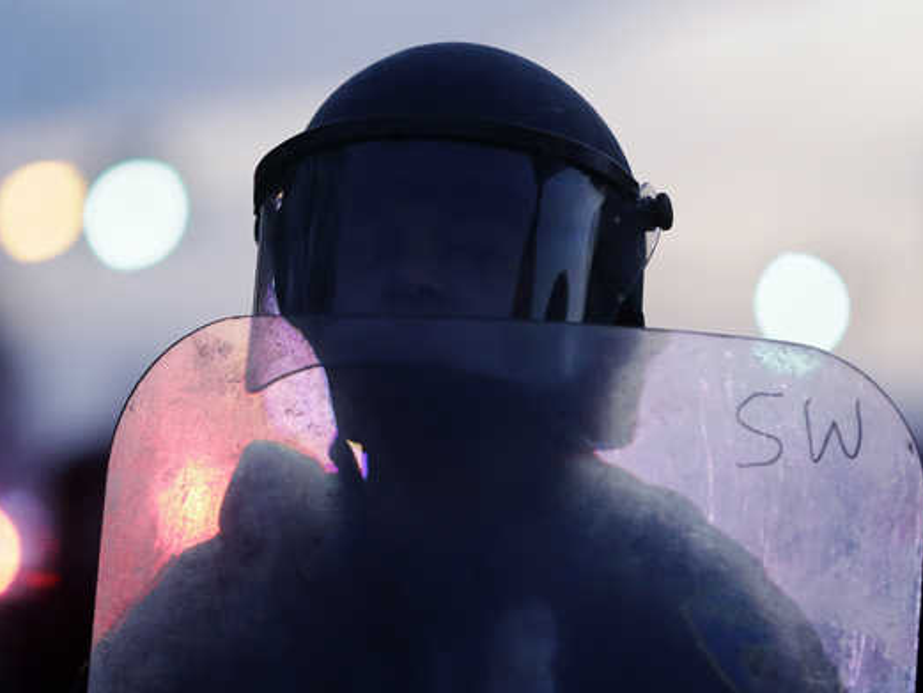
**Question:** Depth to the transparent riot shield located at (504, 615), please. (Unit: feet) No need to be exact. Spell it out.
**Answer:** Four feet

